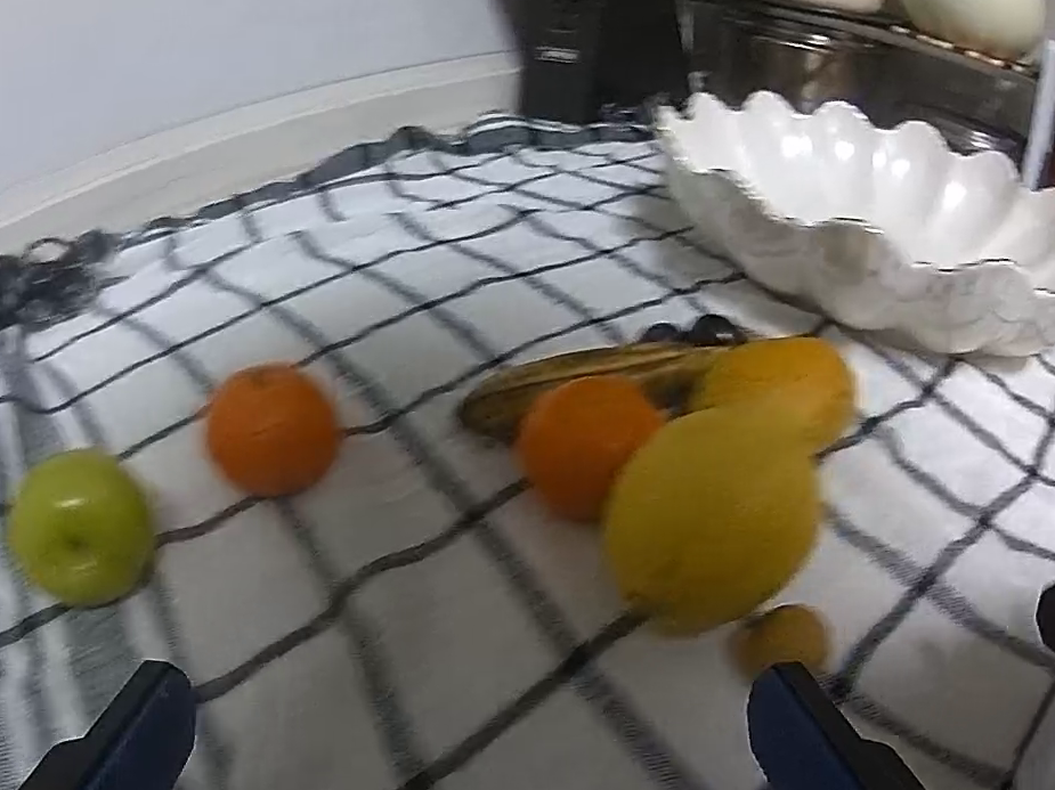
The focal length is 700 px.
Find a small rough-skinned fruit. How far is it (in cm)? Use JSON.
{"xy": [716, 511], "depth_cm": 15.8}
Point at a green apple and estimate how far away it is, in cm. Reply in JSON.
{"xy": [82, 531], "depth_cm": 18.1}
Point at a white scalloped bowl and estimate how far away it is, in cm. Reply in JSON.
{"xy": [995, 263], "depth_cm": 20.4}
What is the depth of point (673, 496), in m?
0.163
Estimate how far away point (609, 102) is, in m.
0.541
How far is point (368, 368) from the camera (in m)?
0.291
